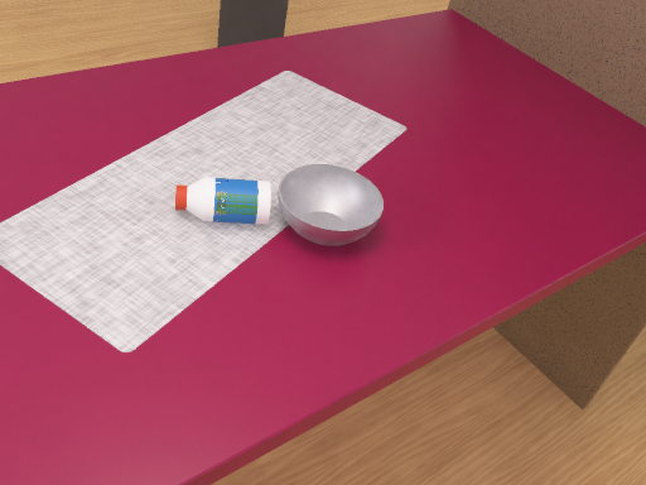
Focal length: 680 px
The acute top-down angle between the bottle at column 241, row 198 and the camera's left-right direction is 7 degrees.
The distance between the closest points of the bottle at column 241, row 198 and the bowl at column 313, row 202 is 0.9 cm.
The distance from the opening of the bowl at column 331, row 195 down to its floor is 5.0 cm.
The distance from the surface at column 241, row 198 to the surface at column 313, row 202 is 11.1 cm.
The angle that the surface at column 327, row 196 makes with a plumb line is 42 degrees.
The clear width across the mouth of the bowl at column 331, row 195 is 12.3 cm.
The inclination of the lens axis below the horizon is 41 degrees.
